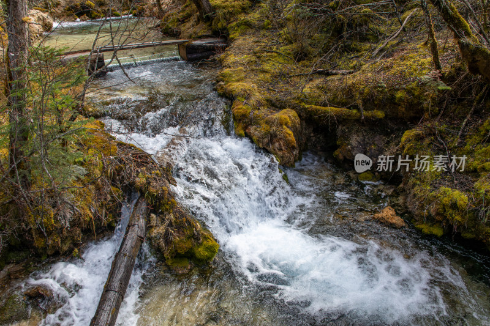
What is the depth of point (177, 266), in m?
4.230
